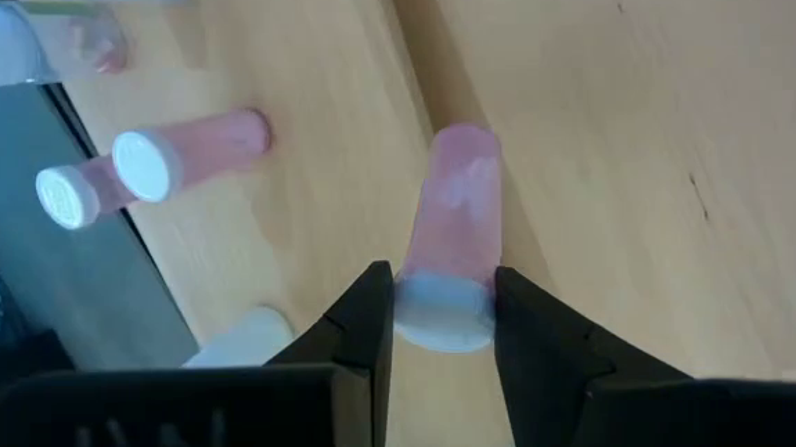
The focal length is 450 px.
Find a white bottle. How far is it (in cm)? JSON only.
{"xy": [35, 42], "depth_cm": 18.6}
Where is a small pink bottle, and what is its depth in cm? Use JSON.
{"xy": [83, 193], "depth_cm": 17.9}
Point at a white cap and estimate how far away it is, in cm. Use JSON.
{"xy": [443, 312], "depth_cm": 9.4}
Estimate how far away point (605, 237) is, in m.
0.216
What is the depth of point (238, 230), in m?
0.239
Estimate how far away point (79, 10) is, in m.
0.204
